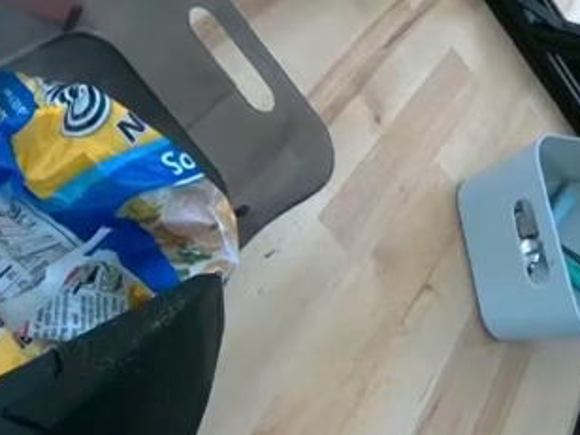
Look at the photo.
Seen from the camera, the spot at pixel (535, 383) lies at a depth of 44.7 centimeters.
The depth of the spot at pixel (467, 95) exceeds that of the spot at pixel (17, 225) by 30.2 centimeters.
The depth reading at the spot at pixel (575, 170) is 48.9 centimeters.
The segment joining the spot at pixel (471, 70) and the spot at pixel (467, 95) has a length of 2.7 centimeters.
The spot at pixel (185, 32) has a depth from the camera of 29.1 centimeters.
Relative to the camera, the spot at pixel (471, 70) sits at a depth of 49.6 centimeters.
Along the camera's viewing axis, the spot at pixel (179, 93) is 32.6 centimeters out.
